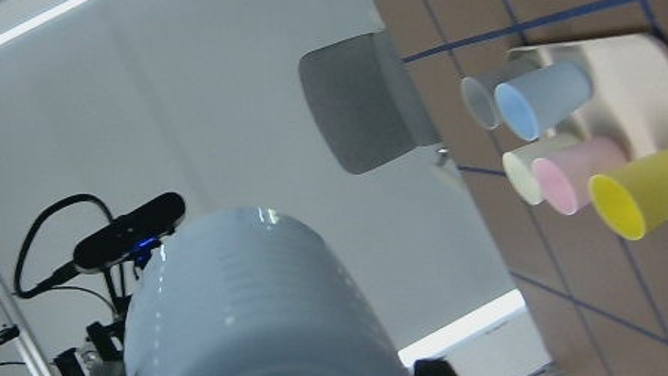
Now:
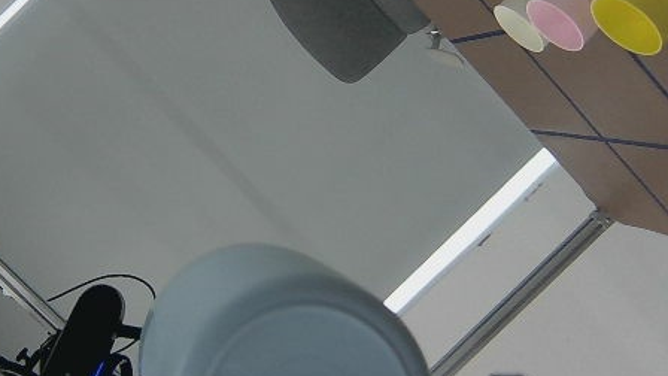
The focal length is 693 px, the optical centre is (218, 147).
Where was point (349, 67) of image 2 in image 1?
[355, 159]
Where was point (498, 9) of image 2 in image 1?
[507, 155]
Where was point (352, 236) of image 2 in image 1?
hidden
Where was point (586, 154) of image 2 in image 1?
[554, 308]
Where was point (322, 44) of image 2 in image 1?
[336, 130]
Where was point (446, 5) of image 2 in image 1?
[461, 134]
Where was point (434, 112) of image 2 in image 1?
[422, 225]
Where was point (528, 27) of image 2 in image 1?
[530, 179]
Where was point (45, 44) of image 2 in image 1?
[78, 52]
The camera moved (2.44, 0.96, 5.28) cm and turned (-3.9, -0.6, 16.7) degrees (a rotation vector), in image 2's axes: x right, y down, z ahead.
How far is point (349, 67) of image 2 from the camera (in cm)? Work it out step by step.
Same point in image 1: (355, 159)
Lens distortion: small
Corrected for the turn = (355, 159) rotated by (3.9, 0.6, -16.7) degrees = (354, 71)
Shift in x = 354 - 349 = 5 px, too small to triangulate
Depth by eye ≈ 211.6 cm
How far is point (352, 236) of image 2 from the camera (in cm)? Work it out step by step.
Same point in image 1: hidden, so can't triangulate
Depth by eye ≈ 244.2 cm
